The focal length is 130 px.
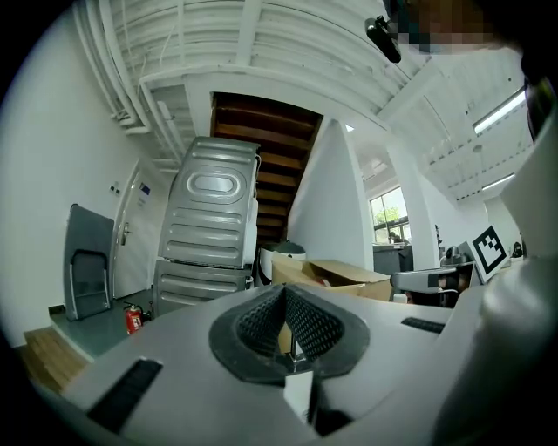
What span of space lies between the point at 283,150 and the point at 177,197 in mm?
1384

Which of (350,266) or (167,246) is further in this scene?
(350,266)

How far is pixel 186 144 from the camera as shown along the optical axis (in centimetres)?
166.0

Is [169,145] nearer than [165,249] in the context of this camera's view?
No

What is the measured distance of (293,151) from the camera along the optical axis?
62.61 inches

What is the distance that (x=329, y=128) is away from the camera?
1426 mm

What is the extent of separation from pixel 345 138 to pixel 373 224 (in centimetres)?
483.3

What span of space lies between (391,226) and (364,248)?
453.6 centimetres

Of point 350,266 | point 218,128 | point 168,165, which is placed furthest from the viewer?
point 168,165

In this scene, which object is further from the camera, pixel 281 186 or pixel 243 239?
pixel 281 186

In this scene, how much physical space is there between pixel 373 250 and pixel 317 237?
0.648 m

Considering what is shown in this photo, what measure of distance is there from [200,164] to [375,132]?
1935mm

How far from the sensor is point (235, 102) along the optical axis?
1.137 m

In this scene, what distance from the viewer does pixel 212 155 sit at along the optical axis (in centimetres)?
74.9

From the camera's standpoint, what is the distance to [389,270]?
1.005 m

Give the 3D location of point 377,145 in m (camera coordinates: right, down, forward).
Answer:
(1.676, -1.319, 1.795)

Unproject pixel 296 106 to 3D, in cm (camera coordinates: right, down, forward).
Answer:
(18.3, -136.7, 126.2)

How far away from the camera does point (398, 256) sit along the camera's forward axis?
3.581 feet

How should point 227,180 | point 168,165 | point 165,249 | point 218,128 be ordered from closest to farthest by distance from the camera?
point 165,249 < point 227,180 < point 218,128 < point 168,165

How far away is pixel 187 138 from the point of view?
161.3 cm

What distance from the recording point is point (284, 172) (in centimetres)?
182.5

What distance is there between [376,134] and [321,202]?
1.175 metres

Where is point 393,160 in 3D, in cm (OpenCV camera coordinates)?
(150.8, -81.4, 134.0)
